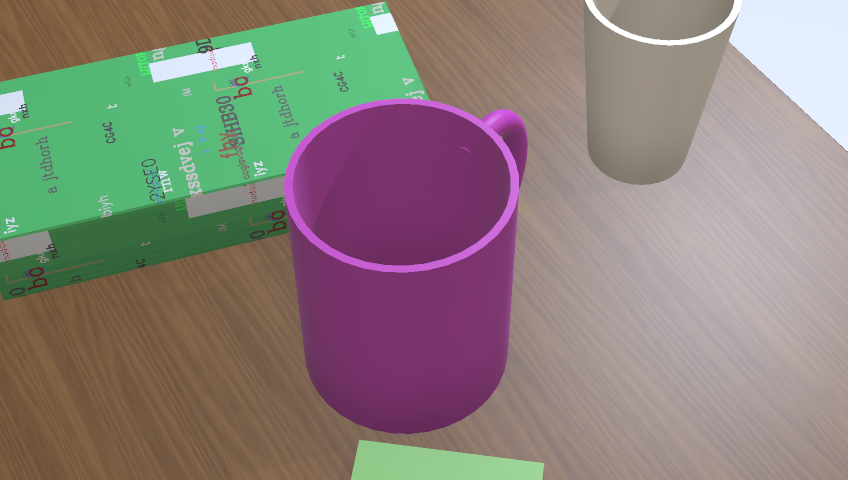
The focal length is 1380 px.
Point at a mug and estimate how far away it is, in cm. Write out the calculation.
Position in the image: (405, 214)
Endpoints: (380, 430), (412, 99)
Apparent size = sqrt((412 - 380)**2 + (430 - 99)**2) = 333 px
Physical size ~ 13.0 cm
Distance = focal length * physical size / apparent size = 1380 * 13.0 / 333 = 53.9 cm
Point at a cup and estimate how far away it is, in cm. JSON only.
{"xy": [650, 80], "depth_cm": 56.8}
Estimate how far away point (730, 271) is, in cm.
59.5
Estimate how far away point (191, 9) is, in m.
0.707
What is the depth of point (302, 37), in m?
0.636
